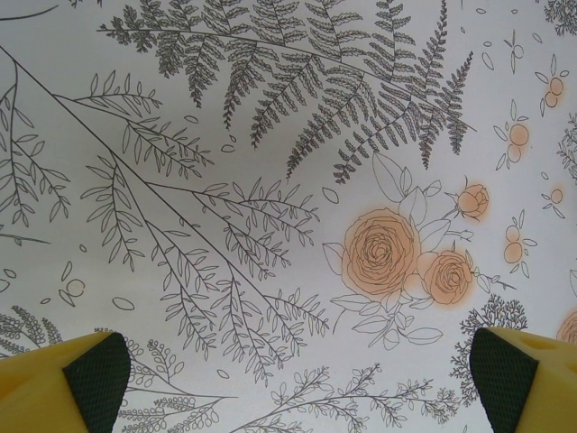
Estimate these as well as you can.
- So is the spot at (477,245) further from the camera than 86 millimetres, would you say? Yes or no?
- yes
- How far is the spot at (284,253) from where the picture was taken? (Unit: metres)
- 0.144 metres
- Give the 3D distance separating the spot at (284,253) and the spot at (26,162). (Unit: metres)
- 0.095 metres
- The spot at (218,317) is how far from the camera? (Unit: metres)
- 0.137 metres
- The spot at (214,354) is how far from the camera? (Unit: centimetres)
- 13.8 centimetres
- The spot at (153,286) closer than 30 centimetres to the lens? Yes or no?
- yes
